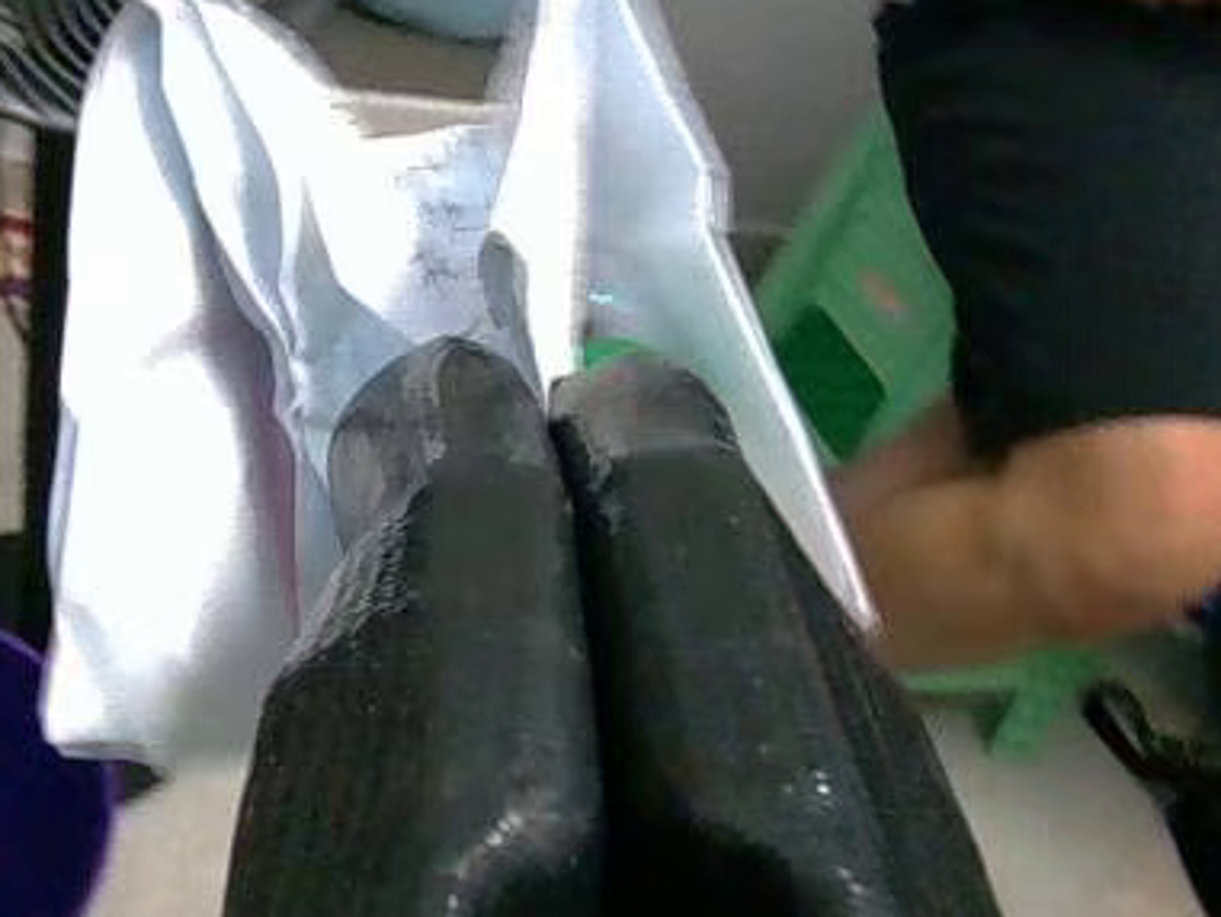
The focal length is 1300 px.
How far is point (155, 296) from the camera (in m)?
0.130
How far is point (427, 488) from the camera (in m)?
0.071
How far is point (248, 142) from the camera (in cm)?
13.1
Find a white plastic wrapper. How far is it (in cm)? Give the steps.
Location: (264, 251)
Opposite edges: (61, 395), (729, 256)
Size in pixels = √((729 − 61)² + (395 − 256)²) = 682 px
Physical size ≈ 6.6 cm
Depth = focal length × physical size / size in pixels = 1300 × 6.6 / 682 = 12.6 cm
